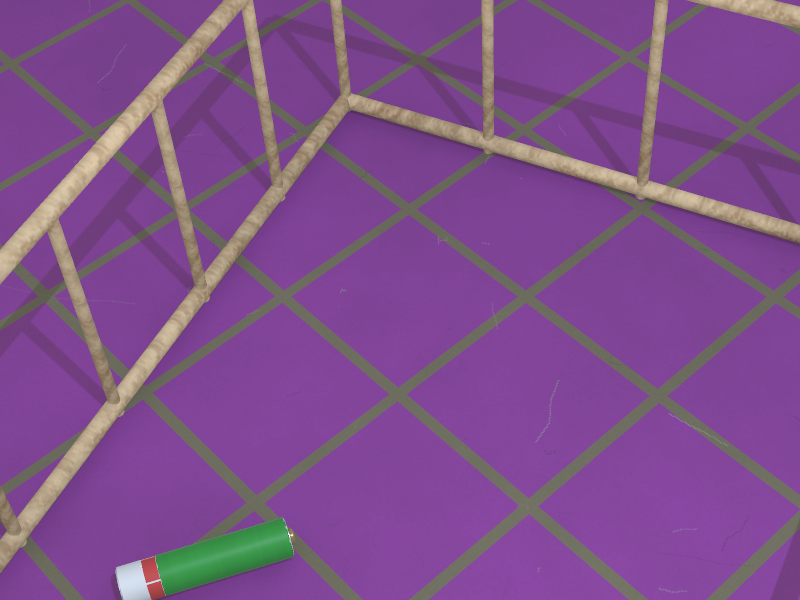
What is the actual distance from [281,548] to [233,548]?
12 mm

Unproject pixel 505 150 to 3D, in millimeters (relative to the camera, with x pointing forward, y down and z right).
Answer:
(450, -48, 34)

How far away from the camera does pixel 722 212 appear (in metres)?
0.426

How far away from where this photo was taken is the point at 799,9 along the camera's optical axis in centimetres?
36.5

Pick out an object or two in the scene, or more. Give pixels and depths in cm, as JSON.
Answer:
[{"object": "battery", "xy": [206, 561], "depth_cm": 35.2}]

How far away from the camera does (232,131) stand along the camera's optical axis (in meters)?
0.470

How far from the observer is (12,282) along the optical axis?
16.95 inches

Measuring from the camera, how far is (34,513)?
1.210ft

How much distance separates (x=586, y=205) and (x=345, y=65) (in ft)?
0.300

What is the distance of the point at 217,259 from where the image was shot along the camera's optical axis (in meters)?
0.424

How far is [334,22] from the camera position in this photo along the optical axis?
44.5 centimetres

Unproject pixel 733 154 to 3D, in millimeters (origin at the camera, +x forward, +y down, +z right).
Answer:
(450, -47, 107)

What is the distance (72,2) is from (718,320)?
26.8 centimetres

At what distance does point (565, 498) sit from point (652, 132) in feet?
0.384

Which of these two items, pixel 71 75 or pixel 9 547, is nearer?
pixel 9 547

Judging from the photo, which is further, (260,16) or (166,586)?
(260,16)

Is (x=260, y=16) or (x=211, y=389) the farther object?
(x=260, y=16)

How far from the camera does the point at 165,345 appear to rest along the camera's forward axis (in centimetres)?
40.5
